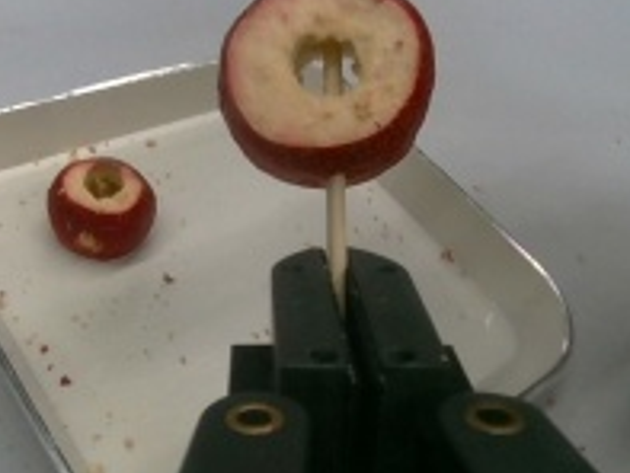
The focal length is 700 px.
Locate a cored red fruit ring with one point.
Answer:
(324, 78)

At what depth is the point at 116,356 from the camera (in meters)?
0.174

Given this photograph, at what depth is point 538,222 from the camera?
0.265 m

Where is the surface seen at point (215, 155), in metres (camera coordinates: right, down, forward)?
(-0.034, -0.027, 0.234)

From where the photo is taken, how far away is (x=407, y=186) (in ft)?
0.793

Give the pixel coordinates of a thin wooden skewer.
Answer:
[330, 212]

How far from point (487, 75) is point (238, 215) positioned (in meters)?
0.162

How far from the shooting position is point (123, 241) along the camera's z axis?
0.187m

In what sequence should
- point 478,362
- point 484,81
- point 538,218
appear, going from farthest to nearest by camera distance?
point 484,81 → point 538,218 → point 478,362

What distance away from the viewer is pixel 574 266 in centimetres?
25.3

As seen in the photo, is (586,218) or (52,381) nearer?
(52,381)

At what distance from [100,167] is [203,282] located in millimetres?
43

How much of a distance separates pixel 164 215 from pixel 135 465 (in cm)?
8.0

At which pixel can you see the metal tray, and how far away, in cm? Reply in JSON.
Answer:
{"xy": [519, 302], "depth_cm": 22.0}

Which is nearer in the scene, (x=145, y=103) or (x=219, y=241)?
(x=219, y=241)

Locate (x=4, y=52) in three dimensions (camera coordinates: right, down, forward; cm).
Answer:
(-11.2, -6.6, 24.4)

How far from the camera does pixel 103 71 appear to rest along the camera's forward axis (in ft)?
0.828

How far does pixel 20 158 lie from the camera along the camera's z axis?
20.7 centimetres

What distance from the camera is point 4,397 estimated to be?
0.161 metres
